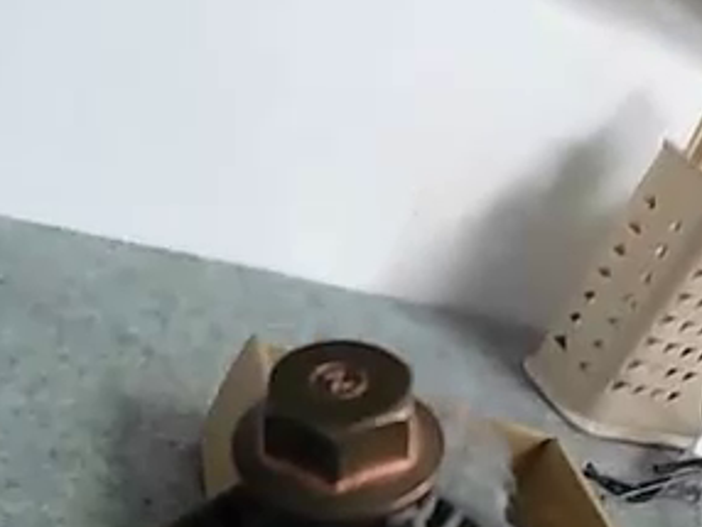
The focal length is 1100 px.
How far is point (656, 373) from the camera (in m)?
0.637
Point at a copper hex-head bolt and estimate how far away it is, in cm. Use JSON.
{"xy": [339, 444], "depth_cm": 10.8}
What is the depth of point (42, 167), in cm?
50.3
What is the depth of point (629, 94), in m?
0.666
